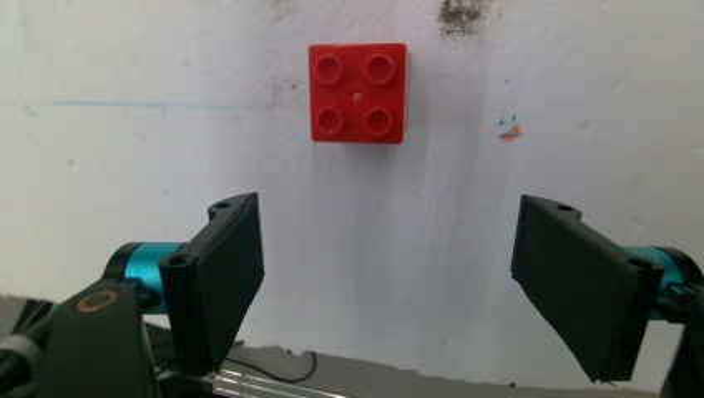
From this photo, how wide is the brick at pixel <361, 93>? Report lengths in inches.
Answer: 1.2 inches
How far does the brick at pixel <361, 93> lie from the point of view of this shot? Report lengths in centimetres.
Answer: 11.8 centimetres
